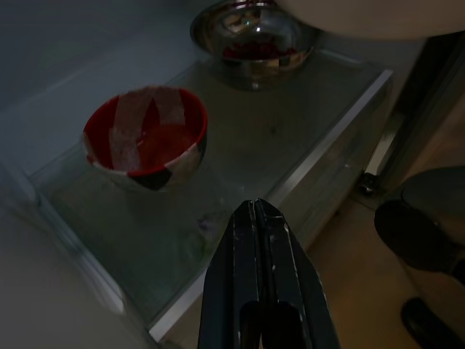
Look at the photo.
From the lens, the bowl at pixel (144, 137) is about 31.4 centimetres away.
Measured across, the bowl at pixel (144, 137) comes to 11.0 centimetres.
